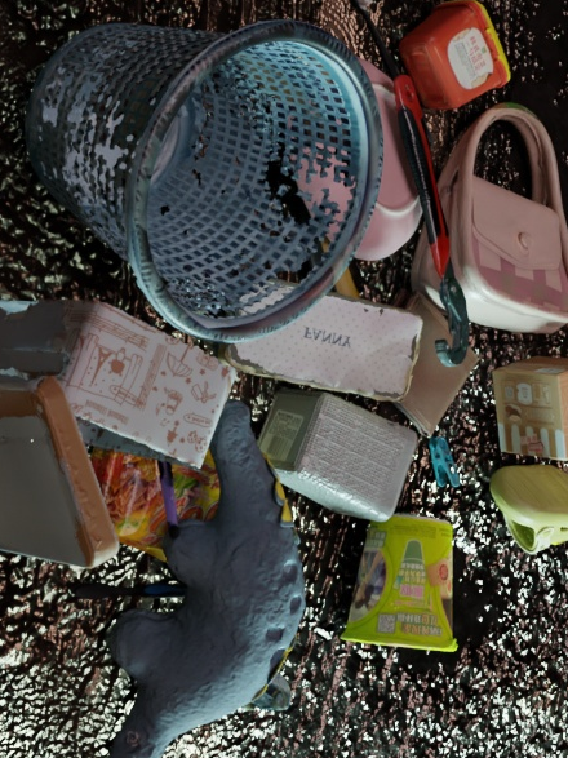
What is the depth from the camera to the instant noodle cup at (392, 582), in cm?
113.9
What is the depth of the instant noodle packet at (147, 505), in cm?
96.9
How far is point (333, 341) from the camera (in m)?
1.00
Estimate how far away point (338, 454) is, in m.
1.02
